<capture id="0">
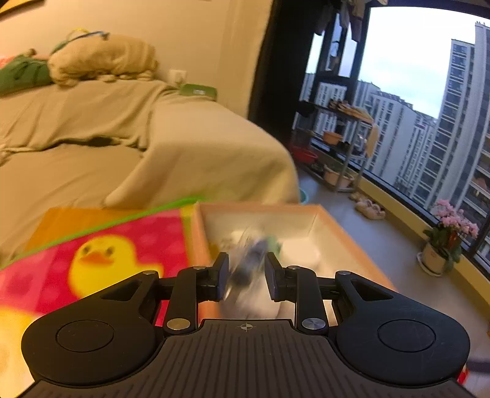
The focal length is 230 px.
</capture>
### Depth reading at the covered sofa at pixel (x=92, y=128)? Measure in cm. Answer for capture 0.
74.7 centimetres

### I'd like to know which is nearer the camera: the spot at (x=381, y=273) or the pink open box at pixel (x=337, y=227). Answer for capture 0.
the spot at (x=381, y=273)

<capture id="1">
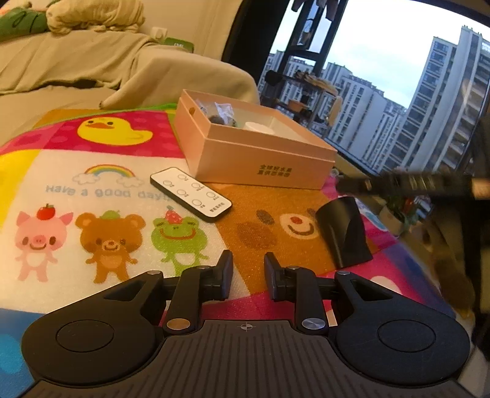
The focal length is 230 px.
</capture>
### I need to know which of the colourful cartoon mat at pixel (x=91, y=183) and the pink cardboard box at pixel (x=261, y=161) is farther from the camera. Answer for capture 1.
the pink cardboard box

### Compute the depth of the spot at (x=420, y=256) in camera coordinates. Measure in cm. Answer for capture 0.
132.1 centimetres

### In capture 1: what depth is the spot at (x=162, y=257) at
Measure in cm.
15.5 centimetres

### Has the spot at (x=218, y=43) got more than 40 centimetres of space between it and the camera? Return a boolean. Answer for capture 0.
true

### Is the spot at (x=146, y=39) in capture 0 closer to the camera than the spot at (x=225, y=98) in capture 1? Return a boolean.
false

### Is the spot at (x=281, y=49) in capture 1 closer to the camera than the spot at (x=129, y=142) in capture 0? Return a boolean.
false

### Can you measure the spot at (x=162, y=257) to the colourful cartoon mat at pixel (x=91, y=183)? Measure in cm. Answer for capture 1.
11.0 centimetres

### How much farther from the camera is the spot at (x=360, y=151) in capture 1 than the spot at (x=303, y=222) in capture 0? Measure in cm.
189.3 centimetres

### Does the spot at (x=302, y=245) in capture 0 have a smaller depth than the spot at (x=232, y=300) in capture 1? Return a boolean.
false

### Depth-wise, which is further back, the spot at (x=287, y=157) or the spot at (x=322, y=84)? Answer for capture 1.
the spot at (x=322, y=84)

